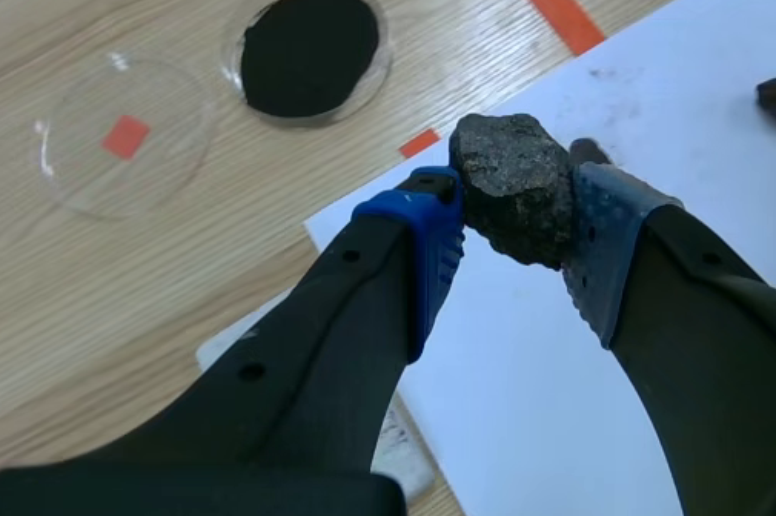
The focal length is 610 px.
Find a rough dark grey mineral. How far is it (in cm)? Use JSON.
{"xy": [512, 166], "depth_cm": 14.3}
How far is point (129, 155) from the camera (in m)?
0.314
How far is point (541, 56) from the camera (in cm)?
31.8
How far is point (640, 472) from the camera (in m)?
0.248
